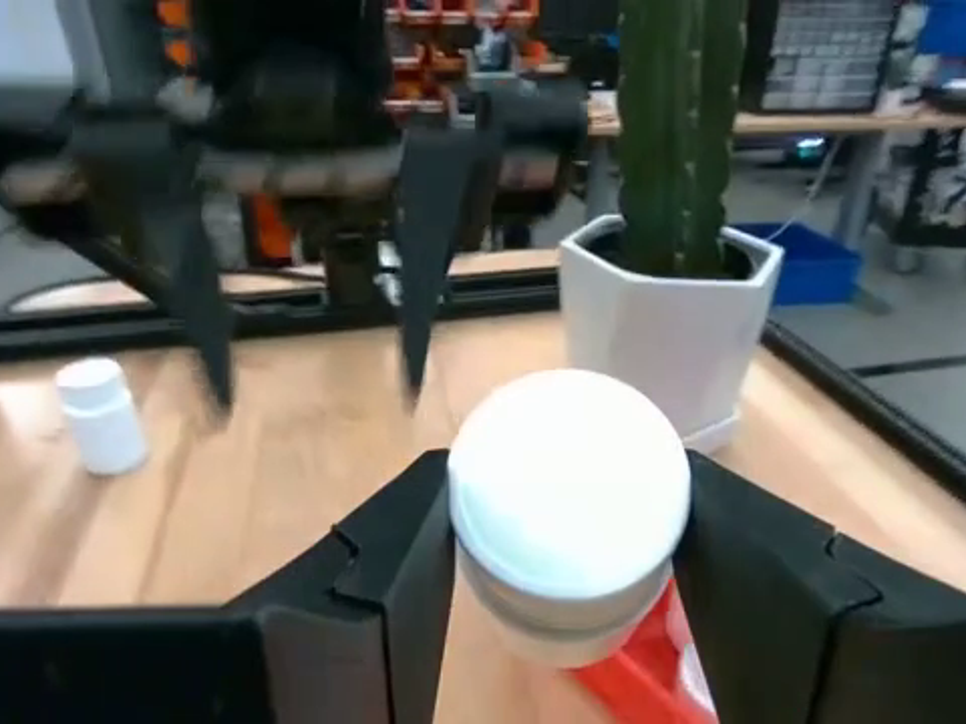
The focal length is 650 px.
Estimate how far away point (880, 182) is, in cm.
305.3
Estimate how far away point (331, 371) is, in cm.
56.3
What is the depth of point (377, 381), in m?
0.545
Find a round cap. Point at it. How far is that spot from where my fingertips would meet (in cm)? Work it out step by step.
Where the fingertips would meet: pixel (556, 475), depth: about 10.9 cm
Round cap: pixel (568, 473), depth: about 9.2 cm
Ahead = object depth - fingertip depth = 9.2 - 10.9 = -1.7 cm
Right of the fingertips: about 0.0 cm
Down from the fingertips: about -0.3 cm
Total distance = sqrt(ahead^2 + right^2 + down^2) = sqrt((-1.7)^2 + 0.0^2 + (-0.3)^2) = 1.7 cm
